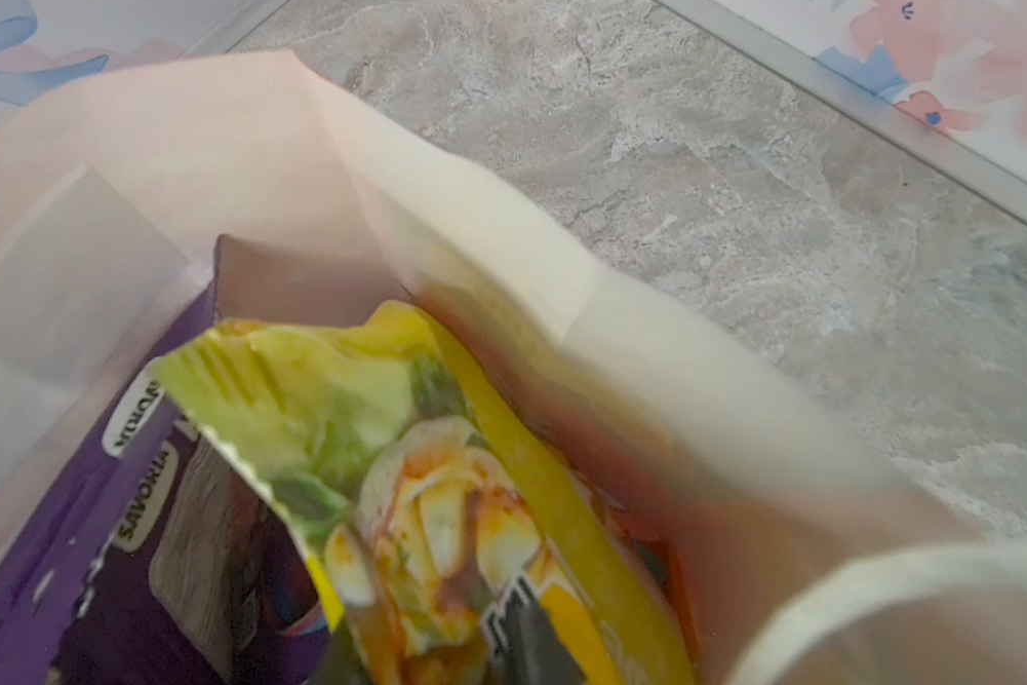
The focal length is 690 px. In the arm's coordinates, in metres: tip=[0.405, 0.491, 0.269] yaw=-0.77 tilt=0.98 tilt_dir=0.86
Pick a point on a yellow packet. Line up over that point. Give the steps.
Yellow packet: pixel (362, 425)
Going straight down, the gripper lands at: (436, 645)
Error right in the picture: about -0.010 m
Error up in the picture: about 0.026 m
Picture right, in the arm's axes = (cos(yaw), sin(yaw)) = (cos(-0.77), sin(-0.77)) = (0.718, -0.696)
Picture up, in the arm's axes = (-sin(yaw), cos(yaw)) = (0.696, 0.718)
Move = error right * picture right + error up * picture up = -0.010 * (0.718, -0.696) + 0.026 * (0.696, 0.718) = (0.011, 0.026) m
Target = tip + move = (0.405, 0.491) + (0.011, 0.026) = (0.416, 0.517) m
Length of the move = sqrt(0.011^2 + 0.026^2) = 0.028 m
Already lined up (within 0.02 m)? 0.028 >= 0.02, so no
